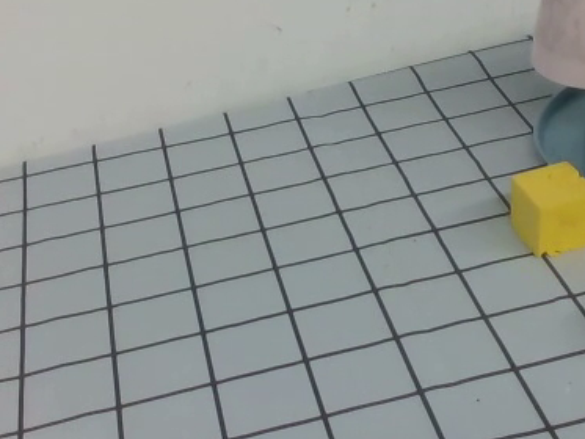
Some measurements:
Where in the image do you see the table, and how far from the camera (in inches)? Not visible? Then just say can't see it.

<210, 394>, 19 inches

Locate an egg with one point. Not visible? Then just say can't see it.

can't see it

